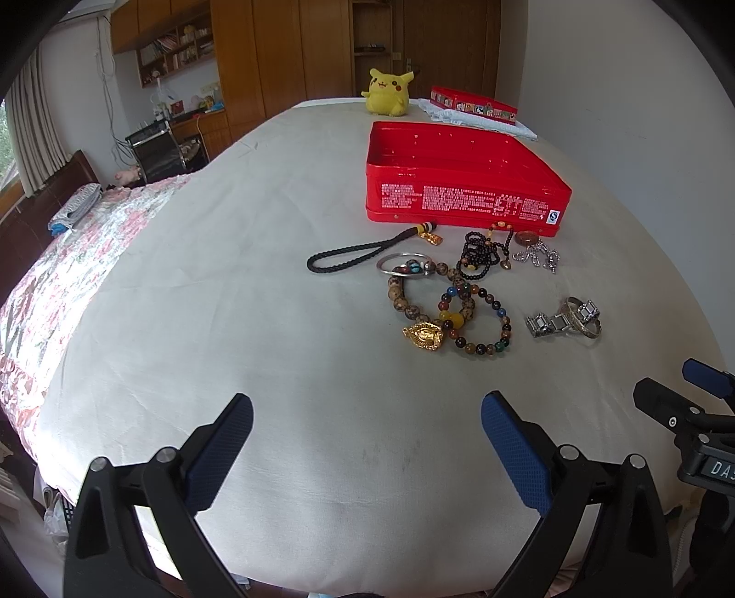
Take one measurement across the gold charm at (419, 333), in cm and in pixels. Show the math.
True span ≈ 2.9 cm
Opposite edges: (404, 328), (442, 341)
Span in pixels = √((442 - 404)² + (341 - 328)²) = 40 px
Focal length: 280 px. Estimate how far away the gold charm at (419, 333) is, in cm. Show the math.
Depth = focal length × true span / span in pixels = 280 × 2.9 / 40 = 20.3 cm
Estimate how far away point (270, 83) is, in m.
1.590
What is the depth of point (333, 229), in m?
0.296
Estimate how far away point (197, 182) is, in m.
0.433
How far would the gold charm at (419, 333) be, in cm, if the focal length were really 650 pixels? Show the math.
Depth = focal length × true span / span in pixels = 650 × 2.9 / 40 = 47.1 cm
